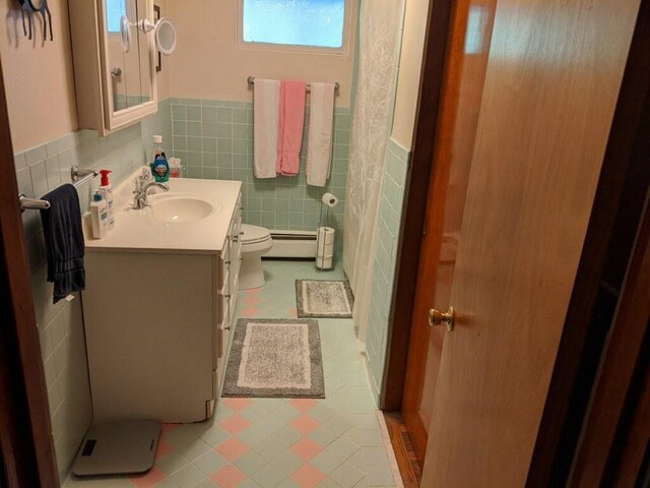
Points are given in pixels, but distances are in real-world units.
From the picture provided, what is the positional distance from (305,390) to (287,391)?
8 centimetres

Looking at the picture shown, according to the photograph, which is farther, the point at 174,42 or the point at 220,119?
the point at 220,119

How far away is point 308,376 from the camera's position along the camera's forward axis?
8.25 feet

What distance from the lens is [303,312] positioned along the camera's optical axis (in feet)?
10.3

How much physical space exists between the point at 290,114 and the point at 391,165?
1547mm

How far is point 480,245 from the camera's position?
102 cm

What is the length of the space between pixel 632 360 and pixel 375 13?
2.48 m

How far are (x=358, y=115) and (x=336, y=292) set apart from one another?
1200mm

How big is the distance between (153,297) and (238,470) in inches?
29.5

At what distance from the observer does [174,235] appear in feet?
6.51

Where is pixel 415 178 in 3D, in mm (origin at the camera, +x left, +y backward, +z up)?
(-358, -1950, 258)

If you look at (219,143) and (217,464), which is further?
(219,143)

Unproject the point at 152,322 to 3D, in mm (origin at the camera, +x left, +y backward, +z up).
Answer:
(689, -1982, -315)

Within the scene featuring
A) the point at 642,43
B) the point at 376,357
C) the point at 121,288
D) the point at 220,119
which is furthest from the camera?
the point at 220,119

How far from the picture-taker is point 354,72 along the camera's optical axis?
3.47 metres

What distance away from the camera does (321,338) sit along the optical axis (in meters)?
2.88

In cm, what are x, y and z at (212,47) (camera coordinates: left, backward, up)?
(77, -342, 135)

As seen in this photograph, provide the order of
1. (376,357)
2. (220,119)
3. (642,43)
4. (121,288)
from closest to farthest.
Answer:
(642,43), (121,288), (376,357), (220,119)

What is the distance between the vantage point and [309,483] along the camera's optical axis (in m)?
1.88

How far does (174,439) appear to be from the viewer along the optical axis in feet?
6.77

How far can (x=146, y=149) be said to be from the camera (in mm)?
2807

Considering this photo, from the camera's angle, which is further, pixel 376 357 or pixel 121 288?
pixel 376 357

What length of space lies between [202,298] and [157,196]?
85 cm
